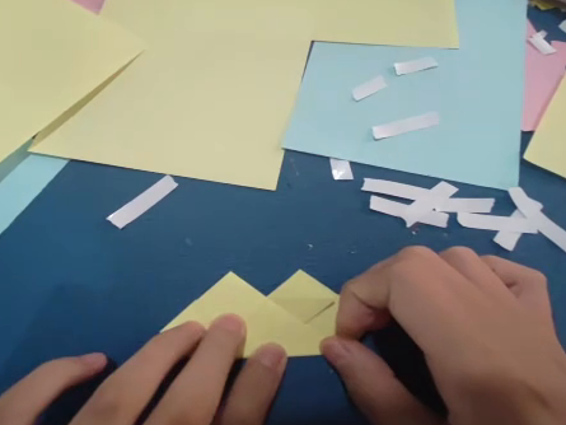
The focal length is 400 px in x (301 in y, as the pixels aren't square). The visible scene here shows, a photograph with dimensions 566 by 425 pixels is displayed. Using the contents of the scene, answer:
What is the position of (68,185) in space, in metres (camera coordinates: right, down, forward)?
(-0.089, -0.015, 0.159)

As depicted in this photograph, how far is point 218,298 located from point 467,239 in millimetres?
106

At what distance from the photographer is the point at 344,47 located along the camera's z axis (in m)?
0.19

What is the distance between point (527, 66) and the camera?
198mm

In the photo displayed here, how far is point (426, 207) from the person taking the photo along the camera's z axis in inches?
6.93

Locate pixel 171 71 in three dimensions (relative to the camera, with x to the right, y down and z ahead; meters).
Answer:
(-0.053, -0.089, 0.175)

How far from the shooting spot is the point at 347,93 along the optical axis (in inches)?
7.25

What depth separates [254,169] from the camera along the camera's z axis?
0.560ft

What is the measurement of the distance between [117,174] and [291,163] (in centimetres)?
7.5

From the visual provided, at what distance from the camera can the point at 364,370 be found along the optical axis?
0.14 m

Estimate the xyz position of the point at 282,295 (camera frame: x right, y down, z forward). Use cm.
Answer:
(-0.1, 4.0, 16.0)

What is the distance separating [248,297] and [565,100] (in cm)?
19.2

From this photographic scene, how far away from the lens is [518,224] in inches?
7.09

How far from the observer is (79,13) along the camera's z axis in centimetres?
16.6

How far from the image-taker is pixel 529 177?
7.30 inches
